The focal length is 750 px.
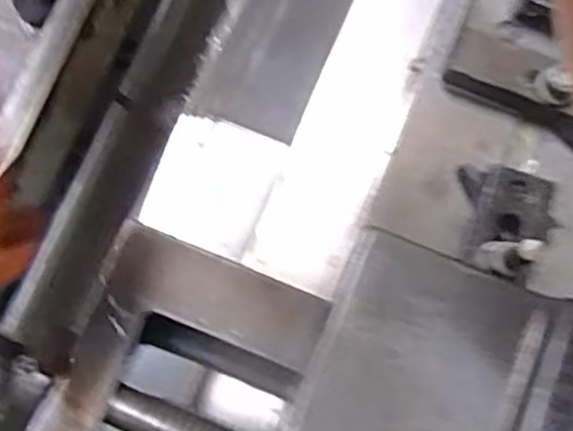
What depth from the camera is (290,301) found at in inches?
18.55

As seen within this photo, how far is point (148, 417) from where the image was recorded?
453 millimetres

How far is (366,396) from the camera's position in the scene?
41.1 cm

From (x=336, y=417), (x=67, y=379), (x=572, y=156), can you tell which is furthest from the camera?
(x=572, y=156)

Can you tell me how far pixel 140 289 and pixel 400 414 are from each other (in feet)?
0.555

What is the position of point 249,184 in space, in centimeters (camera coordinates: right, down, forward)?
(-4.4, -3.6, 86.7)

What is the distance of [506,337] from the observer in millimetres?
421

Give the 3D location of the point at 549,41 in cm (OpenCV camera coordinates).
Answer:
(20.5, -13.6, 61.2)

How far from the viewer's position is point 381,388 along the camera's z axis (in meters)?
0.413

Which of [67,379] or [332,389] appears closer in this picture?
[332,389]

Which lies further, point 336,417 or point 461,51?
point 461,51

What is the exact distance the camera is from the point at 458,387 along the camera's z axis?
41.5 centimetres

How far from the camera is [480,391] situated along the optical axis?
16.31 inches

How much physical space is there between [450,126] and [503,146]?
4.9cm

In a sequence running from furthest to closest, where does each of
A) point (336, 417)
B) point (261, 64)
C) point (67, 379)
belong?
1. point (261, 64)
2. point (67, 379)
3. point (336, 417)

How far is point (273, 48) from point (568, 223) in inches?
17.06

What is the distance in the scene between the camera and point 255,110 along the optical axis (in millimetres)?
879

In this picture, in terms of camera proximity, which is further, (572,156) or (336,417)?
(572,156)

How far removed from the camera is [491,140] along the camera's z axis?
0.643 m

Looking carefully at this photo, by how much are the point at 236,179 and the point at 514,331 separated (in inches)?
19.63

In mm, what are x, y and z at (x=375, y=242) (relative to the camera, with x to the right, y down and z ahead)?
(49, 15, 419)

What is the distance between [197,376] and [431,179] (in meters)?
0.256

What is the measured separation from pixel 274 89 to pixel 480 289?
0.518 metres
